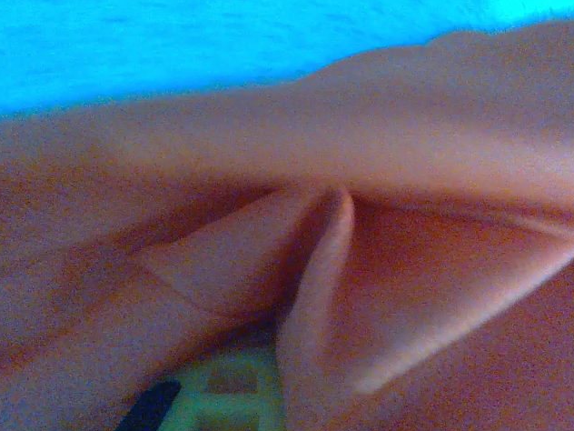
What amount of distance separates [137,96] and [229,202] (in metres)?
0.046

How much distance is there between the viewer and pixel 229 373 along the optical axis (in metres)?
0.070

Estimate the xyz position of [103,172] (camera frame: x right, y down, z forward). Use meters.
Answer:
(-0.052, -0.012, 0.100)

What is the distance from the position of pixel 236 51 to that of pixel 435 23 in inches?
3.66

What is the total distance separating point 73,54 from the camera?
103 millimetres

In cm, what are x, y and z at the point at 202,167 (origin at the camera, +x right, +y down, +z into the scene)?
(-2.4, -1.4, 10.1)

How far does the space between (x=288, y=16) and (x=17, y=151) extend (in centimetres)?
9.8

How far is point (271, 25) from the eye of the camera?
12.6 cm

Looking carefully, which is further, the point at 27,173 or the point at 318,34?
the point at 318,34

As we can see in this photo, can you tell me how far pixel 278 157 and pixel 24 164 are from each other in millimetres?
72

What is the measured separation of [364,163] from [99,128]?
0.253 feet

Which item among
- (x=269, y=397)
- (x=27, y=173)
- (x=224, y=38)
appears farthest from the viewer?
(x=224, y=38)

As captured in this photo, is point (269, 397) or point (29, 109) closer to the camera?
point (269, 397)

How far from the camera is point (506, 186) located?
0.099m

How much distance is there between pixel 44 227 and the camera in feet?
0.319

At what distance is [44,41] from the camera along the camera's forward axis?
0.100 m

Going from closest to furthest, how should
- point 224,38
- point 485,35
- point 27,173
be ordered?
point 27,173, point 224,38, point 485,35

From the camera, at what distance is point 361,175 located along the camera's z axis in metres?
0.101

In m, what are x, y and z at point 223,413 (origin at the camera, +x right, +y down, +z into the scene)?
(-0.010, 0.032, 0.058)

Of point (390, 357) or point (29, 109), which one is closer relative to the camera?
point (390, 357)

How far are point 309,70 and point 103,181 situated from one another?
0.272ft

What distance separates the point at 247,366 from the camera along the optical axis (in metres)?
0.070

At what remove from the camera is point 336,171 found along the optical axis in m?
0.101
